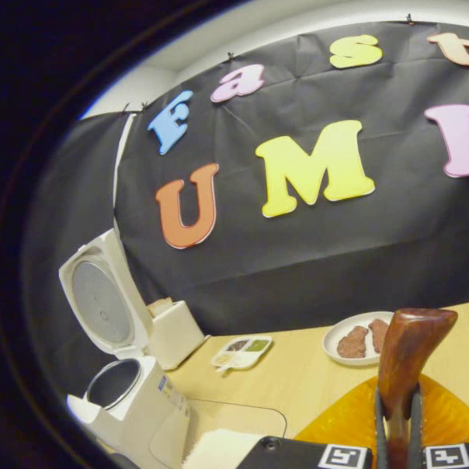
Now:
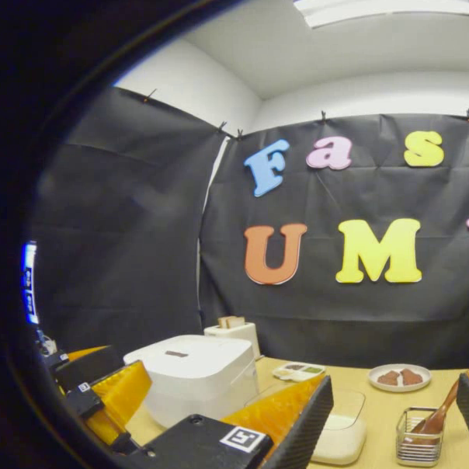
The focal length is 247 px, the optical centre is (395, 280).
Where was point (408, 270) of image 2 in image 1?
[355, 181]
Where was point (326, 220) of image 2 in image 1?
[239, 149]
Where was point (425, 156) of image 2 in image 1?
[358, 57]
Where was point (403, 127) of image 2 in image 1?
[327, 39]
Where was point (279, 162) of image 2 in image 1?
[183, 112]
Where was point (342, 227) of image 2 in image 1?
[260, 150]
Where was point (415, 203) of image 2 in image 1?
[352, 103]
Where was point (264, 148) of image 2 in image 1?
[167, 106]
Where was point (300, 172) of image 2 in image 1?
[206, 112]
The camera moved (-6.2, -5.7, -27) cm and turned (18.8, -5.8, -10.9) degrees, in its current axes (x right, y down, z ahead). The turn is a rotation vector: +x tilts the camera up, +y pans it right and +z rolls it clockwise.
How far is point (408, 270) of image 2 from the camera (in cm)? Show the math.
Match in image 1: (355, 181)
Lens distortion: too large to triangulate
Depth by eye ≈ 102.5 cm
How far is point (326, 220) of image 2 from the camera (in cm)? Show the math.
Match in image 1: (239, 149)
Lens distortion: too large to triangulate
Depth by eye ≈ 105.8 cm
